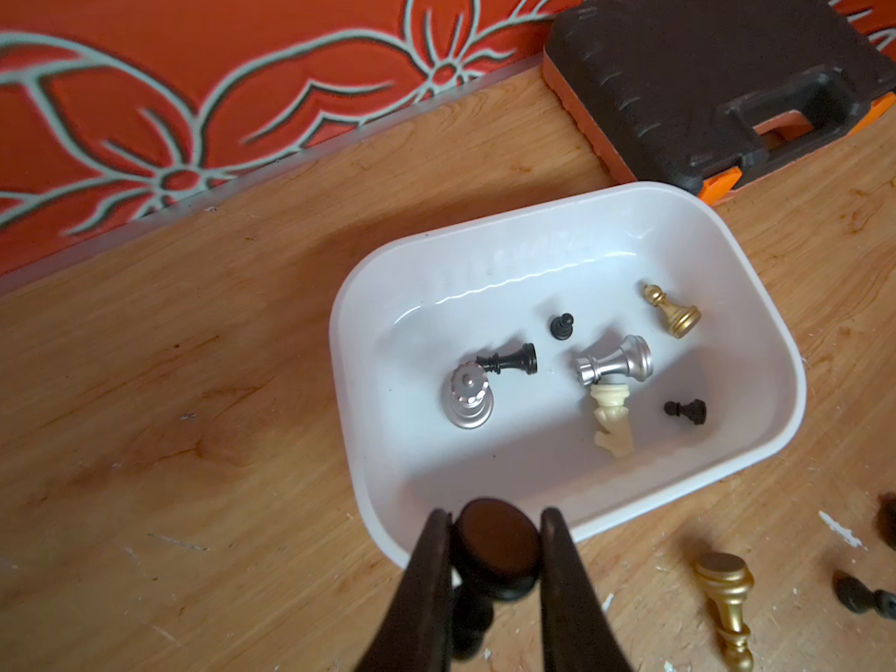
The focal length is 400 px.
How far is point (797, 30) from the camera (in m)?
0.351
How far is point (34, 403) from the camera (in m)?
0.239
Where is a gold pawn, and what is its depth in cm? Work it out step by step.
Location: (671, 312)
Endpoints: (645, 300), (693, 326)
Size in pixels = √((693 − 645)² + (326 − 300)²) = 55 px
Real size ≈ 3.6 cm
Distance from the camera = focal length × real size ÷ size in pixels = 400 × 3.6 ÷ 55 = 26.2 cm
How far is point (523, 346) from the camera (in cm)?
26.1
